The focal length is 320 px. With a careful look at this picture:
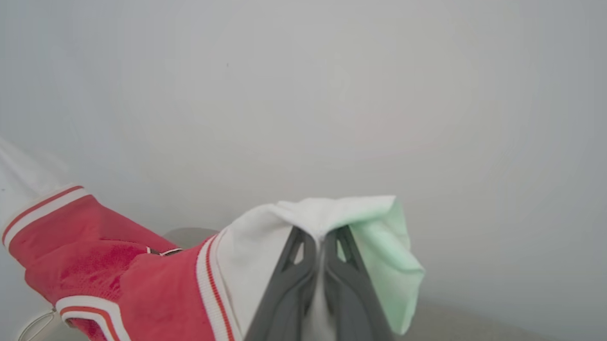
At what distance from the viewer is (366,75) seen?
0.474 m

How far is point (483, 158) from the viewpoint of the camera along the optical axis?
0.461 m

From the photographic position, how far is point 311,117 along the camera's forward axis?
565mm

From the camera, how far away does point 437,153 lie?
1.609ft

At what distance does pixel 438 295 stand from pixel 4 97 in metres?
1.147

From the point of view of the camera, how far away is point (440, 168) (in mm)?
503

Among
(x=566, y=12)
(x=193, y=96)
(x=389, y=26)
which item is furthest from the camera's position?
(x=193, y=96)

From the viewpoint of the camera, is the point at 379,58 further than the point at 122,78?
No

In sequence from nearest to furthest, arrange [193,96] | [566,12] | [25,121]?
1. [566,12]
2. [193,96]
3. [25,121]

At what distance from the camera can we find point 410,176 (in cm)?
53.9

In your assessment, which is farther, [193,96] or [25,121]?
[25,121]

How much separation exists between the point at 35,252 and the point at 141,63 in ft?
1.824

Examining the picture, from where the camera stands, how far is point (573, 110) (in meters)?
0.374

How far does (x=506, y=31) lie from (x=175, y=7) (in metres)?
0.524

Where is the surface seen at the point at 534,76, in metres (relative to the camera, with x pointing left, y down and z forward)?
(-0.281, -0.114, 0.374)

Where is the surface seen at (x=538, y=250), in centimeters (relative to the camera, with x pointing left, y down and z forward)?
(-38.0, 13.0, 50.2)

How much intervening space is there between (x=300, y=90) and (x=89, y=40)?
1.731 feet

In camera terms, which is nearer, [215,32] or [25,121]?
[215,32]

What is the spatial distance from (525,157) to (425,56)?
7.80 inches

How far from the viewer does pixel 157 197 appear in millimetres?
941

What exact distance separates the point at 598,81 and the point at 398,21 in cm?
24.3

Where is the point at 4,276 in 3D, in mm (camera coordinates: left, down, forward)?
(810, 287, 863)

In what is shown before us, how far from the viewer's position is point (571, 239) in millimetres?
465
